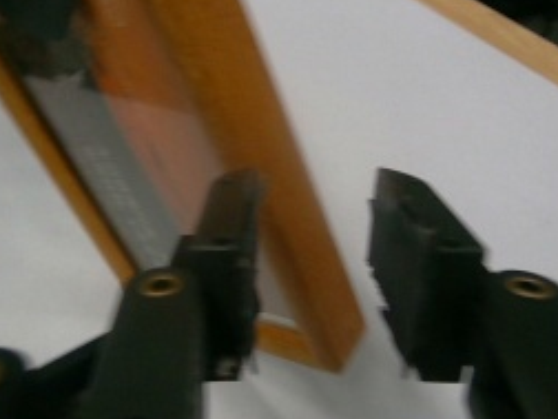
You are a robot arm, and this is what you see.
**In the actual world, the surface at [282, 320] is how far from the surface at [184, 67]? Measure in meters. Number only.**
0.101

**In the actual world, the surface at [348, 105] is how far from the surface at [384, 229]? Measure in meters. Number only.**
0.265

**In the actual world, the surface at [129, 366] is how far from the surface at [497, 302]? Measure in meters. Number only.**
0.049

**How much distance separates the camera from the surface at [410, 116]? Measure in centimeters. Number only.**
34.1

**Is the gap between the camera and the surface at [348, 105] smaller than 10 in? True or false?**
False

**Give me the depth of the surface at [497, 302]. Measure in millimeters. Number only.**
67

